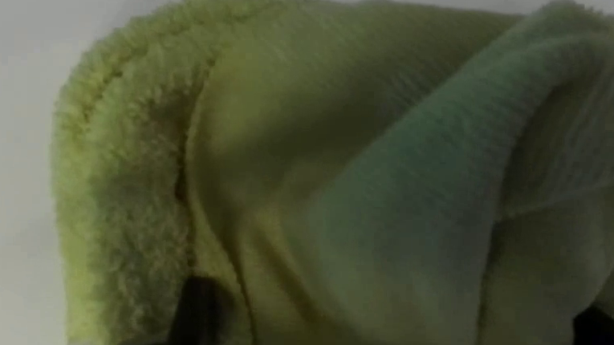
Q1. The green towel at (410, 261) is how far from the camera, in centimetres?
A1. The distance from the camera to the green towel at (410, 261) is 12.8 centimetres.

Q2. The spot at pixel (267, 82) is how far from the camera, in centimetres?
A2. The distance from the camera to the spot at pixel (267, 82) is 14.2 centimetres.

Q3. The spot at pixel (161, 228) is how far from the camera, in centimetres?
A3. The distance from the camera to the spot at pixel (161, 228) is 14.6 centimetres.

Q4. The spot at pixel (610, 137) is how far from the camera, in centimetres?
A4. The distance from the camera to the spot at pixel (610, 137) is 12.9 centimetres.

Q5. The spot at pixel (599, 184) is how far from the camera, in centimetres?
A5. The distance from the camera to the spot at pixel (599, 184) is 13.1 centimetres.

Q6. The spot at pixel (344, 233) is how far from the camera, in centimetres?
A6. The distance from the camera to the spot at pixel (344, 233) is 13.2 centimetres.

